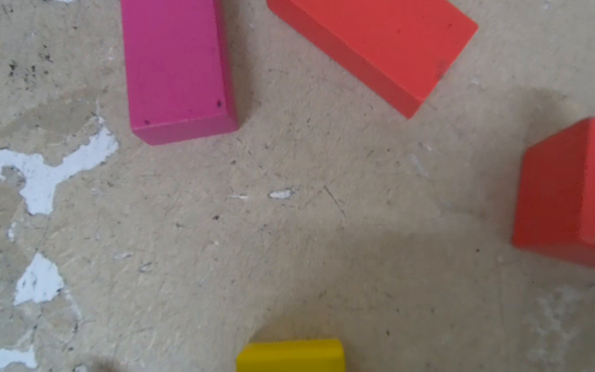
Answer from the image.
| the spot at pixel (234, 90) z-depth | 124 mm |
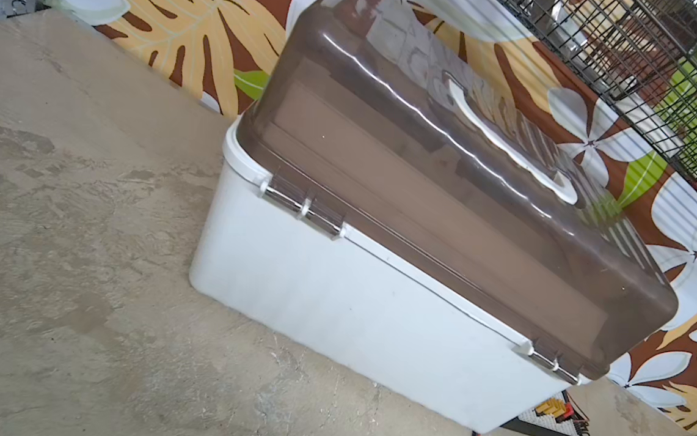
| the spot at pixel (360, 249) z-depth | 271 mm |
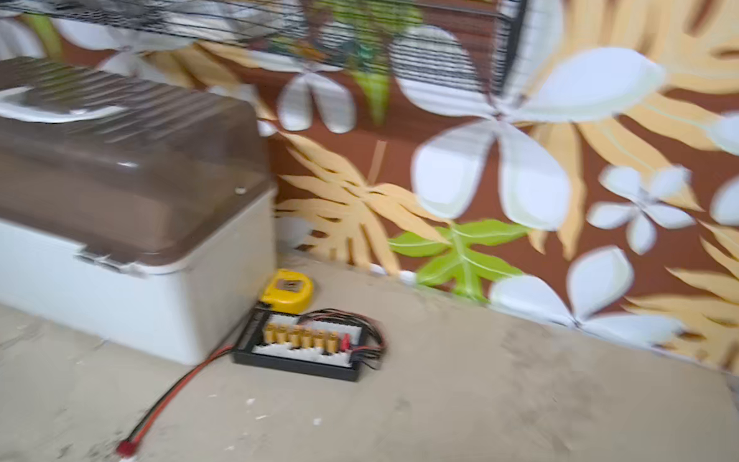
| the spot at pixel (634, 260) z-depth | 472 mm |
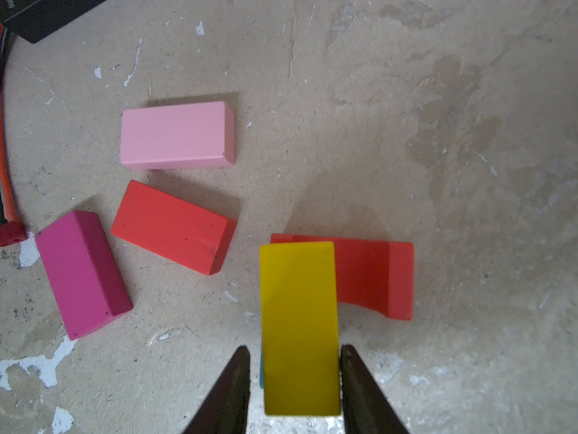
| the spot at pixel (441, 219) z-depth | 130 mm |
